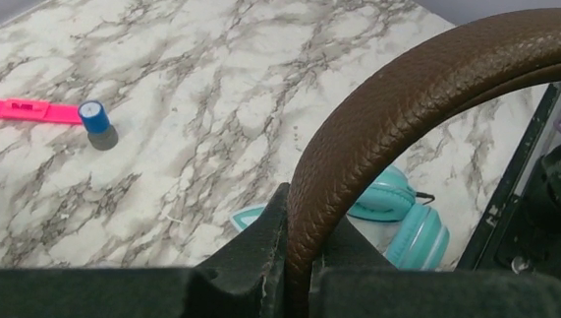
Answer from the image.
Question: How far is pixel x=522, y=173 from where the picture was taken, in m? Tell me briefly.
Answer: Close to 0.580 meters.

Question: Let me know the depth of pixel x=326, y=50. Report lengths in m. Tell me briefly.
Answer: About 0.676 meters.

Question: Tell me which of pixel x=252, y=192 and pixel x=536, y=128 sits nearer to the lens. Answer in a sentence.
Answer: It looks like pixel x=252, y=192 is nearer.

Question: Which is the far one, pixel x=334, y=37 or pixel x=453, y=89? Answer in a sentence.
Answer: Pixel x=334, y=37 is the farther one.

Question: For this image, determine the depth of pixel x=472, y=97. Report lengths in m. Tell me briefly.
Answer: Estimated at 0.074 meters.

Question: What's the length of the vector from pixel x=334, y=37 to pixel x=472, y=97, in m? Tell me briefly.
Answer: Roughly 0.650 meters in a straight line.

